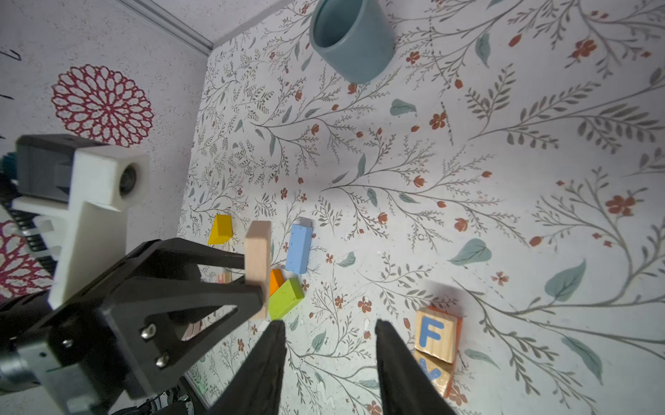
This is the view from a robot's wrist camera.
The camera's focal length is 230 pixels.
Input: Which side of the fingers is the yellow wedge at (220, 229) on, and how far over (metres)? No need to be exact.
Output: Estimate: 0.20 m to the left.
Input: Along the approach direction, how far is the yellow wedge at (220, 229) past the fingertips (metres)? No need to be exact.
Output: I'd say 0.30 m.
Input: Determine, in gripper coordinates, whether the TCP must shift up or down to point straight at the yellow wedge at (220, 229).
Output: Go down.
